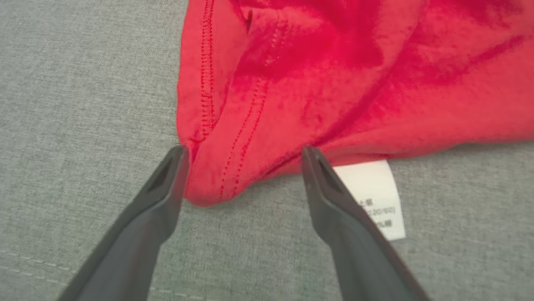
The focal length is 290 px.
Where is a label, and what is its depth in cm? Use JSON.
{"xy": [376, 196], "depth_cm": 10.9}
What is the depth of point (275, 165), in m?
0.112
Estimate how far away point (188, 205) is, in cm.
11.3
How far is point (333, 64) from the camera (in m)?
0.127
